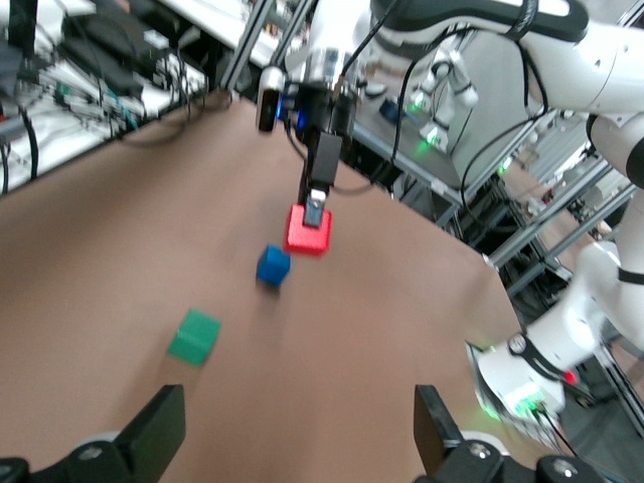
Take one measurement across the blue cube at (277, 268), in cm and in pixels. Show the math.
Real size ~ 5.6 cm
Edge pixels: (260, 259), (287, 273)
Apparent size = sqrt((287 - 260)**2 + (273 - 259)**2) = 30 px
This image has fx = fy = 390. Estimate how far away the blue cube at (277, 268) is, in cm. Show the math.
Depth = focal length * real size / apparent size = 390 * 5.6 / 30 = 72.8 cm
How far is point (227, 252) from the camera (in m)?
0.746
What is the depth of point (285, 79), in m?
0.553
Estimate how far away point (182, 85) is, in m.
1.169
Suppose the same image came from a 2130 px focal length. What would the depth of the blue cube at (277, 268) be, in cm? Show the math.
Depth = focal length * real size / apparent size = 2130 * 5.6 / 30 = 397.6 cm
